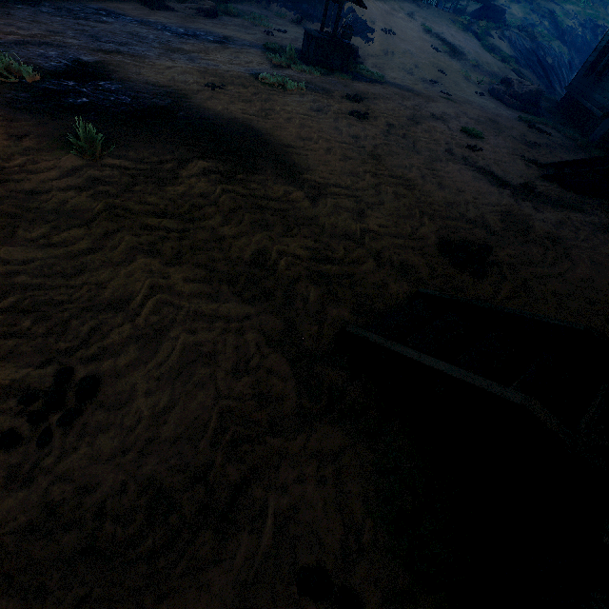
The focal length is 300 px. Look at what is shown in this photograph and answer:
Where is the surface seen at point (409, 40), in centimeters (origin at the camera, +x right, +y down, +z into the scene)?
(591, -1484, 1711)

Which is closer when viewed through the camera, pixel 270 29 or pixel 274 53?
pixel 274 53

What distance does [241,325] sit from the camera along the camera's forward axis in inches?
108

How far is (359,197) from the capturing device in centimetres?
489

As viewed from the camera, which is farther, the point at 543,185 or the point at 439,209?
the point at 543,185

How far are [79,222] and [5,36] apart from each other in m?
6.58

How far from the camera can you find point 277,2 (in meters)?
18.1

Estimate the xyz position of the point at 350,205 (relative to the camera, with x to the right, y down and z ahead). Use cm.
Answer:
(71, -152, 466)

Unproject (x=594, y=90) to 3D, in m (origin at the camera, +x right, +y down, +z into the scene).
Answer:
(13.52, -9.97, 14.21)

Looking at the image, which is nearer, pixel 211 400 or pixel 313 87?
pixel 211 400

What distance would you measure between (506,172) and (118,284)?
8.77 metres

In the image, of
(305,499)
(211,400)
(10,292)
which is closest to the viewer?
(305,499)

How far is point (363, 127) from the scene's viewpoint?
7.33 m

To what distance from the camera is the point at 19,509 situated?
64.6 inches

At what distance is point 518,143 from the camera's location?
971 centimetres

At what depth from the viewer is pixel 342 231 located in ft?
13.6

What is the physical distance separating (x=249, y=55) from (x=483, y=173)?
826 centimetres

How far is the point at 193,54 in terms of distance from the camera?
8.30 meters

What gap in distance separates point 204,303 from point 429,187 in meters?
4.95

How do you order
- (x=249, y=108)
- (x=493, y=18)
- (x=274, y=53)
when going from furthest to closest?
(x=493, y=18) → (x=274, y=53) → (x=249, y=108)

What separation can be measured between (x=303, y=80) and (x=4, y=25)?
692cm

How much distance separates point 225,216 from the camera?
381 cm

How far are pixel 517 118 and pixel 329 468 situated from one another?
16.9 meters
